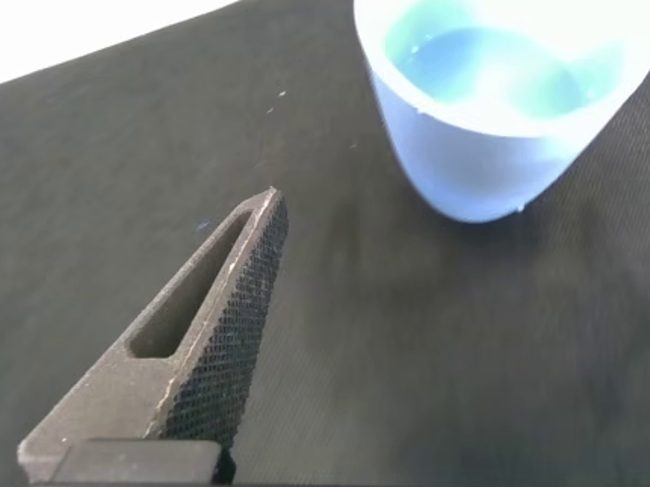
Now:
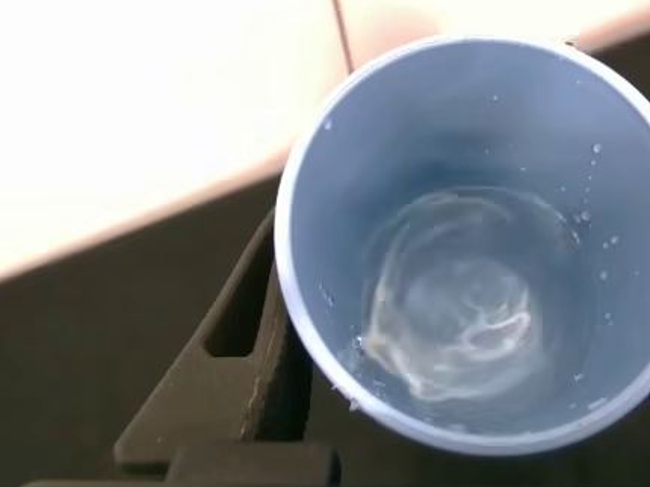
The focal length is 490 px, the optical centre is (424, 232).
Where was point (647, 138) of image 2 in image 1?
moved
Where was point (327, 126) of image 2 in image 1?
moved
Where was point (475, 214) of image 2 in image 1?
out of view
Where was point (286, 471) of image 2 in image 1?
on the gripper
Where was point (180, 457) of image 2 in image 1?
on the gripper
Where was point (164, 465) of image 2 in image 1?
on the gripper
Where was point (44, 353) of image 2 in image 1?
out of view
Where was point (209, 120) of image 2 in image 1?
out of view
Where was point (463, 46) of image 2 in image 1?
moved
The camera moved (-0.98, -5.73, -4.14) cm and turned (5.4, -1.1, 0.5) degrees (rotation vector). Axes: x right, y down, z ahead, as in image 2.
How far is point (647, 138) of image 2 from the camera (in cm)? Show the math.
In image 1: it moved, so can't triangulate
Depth by eye ≈ 8.6 cm
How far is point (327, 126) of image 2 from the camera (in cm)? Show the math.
In image 1: it moved, so can't triangulate
Depth by eye ≈ 8.8 cm
